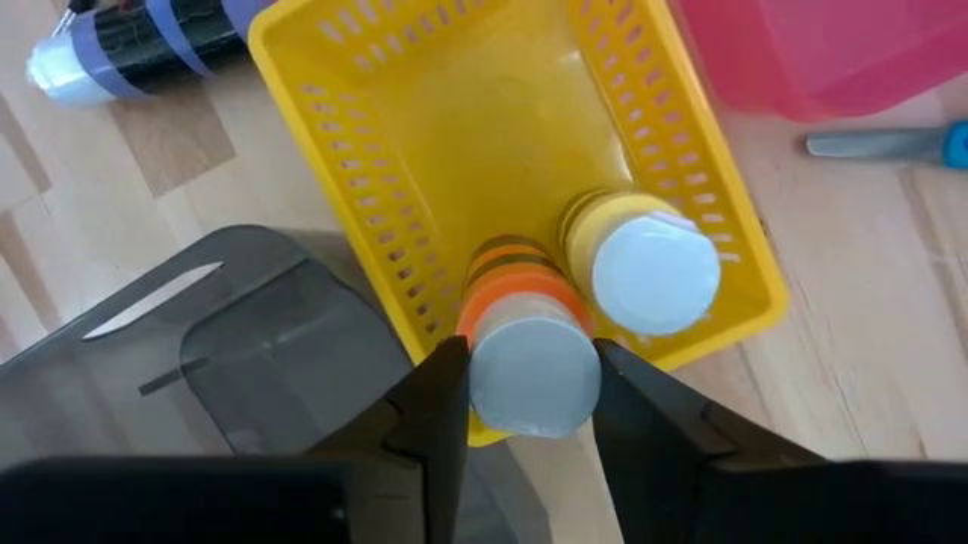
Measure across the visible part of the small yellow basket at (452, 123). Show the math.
True size ≈ 11.2 cm
Edges: (350, 239), (700, 90)
Apparent size = √((700 − 350)² + (239 − 90)²) = 380 px
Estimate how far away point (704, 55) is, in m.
0.19
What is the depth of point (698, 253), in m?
0.10
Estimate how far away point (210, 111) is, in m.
0.21
